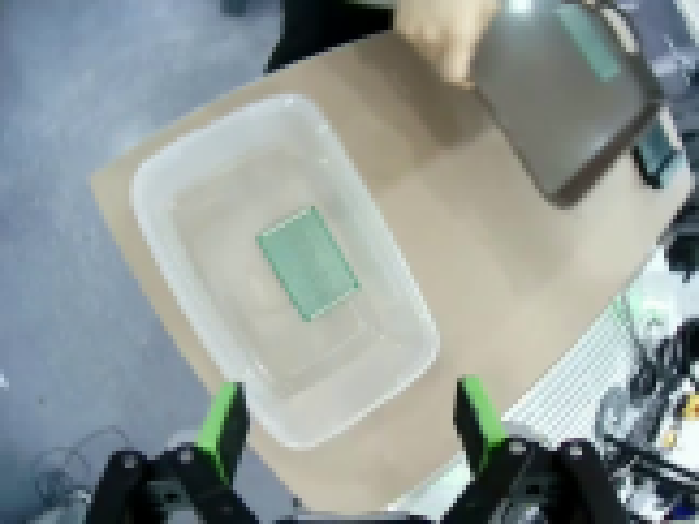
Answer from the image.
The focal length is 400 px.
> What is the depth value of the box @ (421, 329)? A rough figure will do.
Approximately 42 centimetres.
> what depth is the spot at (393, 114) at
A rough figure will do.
It's about 51 centimetres away.
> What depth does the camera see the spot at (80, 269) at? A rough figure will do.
Somewhere near 113 centimetres.
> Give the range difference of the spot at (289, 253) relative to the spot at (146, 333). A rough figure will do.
Depth difference is -74 centimetres.
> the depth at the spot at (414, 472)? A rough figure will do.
Maybe 52 centimetres.
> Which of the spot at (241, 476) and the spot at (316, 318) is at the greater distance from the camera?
The spot at (241, 476) is the more distant one.
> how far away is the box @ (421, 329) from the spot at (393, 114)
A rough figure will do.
My estimate is 29 centimetres.
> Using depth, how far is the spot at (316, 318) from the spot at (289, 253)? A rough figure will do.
It's about 8 centimetres.
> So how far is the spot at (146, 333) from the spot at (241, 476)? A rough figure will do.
Just about 64 centimetres.
